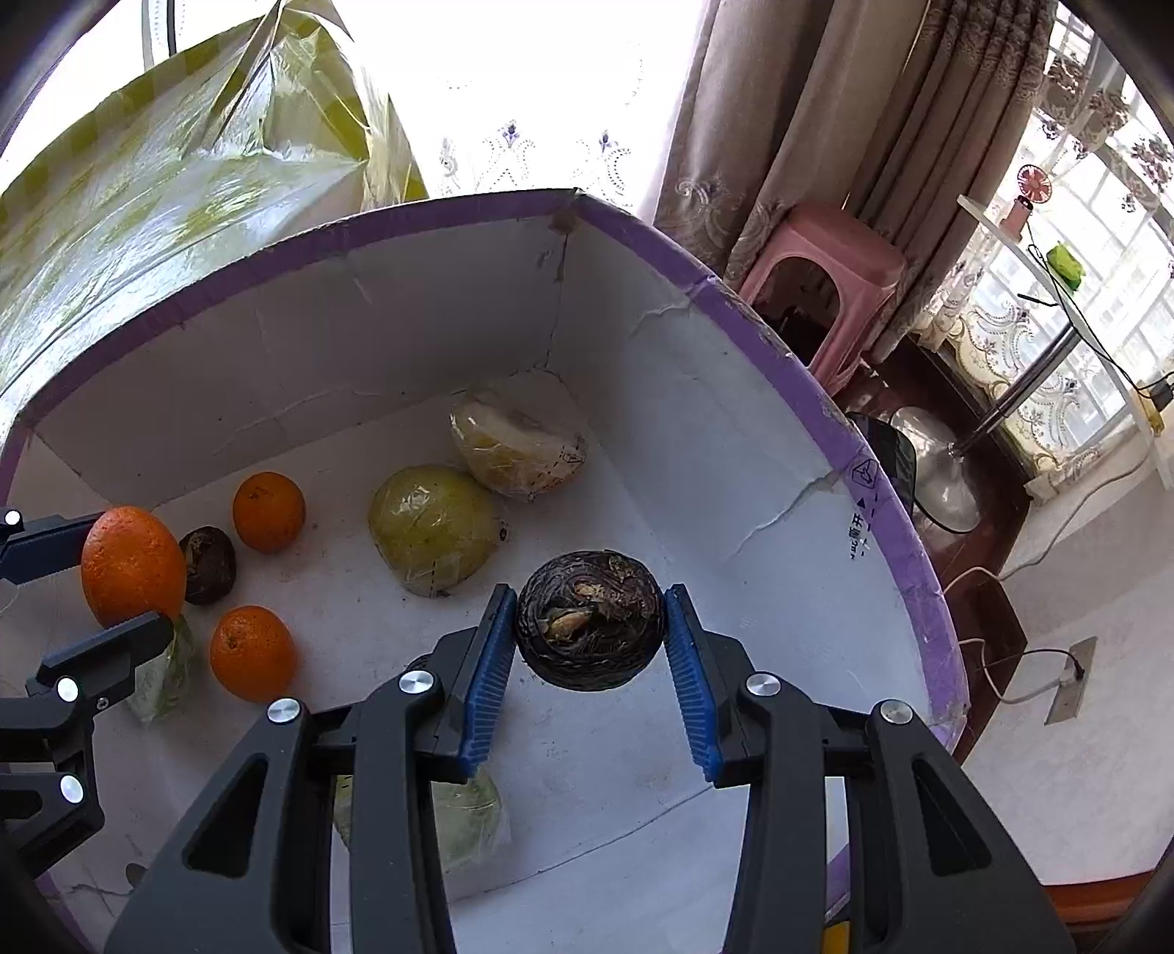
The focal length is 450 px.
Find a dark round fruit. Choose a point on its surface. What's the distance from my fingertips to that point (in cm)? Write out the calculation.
Where the fingertips would meet: pixel (594, 611), depth ≈ 12.9 cm
Dark round fruit: pixel (588, 624), depth ≈ 10.5 cm
Forward = object depth - fingertip depth = 10.5 - 12.9 = -2.4 cm
Right of the fingertips ≈ -0.1 cm
Down from the fingertips ≈ -0.4 cm
Distance = √(forward² + right² + down²) = √((-2.4)² + (-0.1)² + (-0.4)²) = 2.4 cm
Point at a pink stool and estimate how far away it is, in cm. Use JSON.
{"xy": [866, 269], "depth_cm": 71.7}
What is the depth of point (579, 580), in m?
0.11
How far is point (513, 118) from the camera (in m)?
0.68
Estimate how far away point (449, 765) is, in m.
0.06
